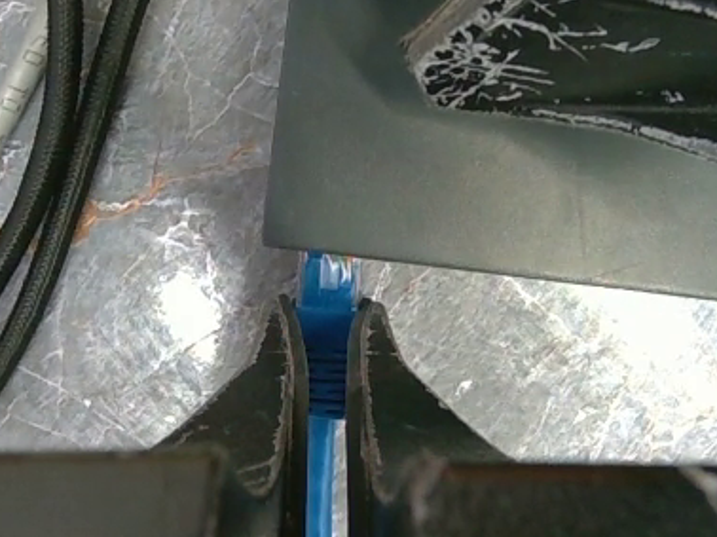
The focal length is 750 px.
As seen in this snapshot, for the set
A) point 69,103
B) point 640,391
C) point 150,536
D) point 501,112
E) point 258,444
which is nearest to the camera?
point 150,536

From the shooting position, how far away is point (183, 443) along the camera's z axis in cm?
8.0

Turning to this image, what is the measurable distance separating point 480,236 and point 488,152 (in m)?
0.014

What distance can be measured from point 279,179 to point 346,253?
0.056 feet

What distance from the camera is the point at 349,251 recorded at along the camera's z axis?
12.9cm

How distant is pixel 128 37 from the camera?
0.463ft

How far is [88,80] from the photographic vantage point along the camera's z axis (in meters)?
0.142

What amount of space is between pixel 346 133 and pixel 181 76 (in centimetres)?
4.2

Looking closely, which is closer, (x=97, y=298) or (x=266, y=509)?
(x=266, y=509)

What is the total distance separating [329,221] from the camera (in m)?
0.128

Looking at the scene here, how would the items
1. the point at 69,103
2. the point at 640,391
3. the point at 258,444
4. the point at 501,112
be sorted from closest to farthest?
the point at 258,444, the point at 501,112, the point at 69,103, the point at 640,391

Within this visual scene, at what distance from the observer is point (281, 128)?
12.6 cm

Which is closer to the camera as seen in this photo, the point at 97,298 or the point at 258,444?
the point at 258,444

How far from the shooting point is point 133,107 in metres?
0.147

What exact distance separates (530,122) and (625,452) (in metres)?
0.080

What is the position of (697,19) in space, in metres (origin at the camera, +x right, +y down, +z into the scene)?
(0.036, -0.026, 0.077)

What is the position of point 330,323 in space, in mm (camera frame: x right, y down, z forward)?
(-5, 9, 130)

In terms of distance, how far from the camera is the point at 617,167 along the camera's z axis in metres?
0.128

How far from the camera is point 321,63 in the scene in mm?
124

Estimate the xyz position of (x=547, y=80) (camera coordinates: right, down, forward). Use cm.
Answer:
(2.5, -2.5, 9.7)

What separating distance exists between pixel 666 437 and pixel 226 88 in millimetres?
119

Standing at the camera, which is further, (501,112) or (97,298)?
(97,298)

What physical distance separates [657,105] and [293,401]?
0.059 metres
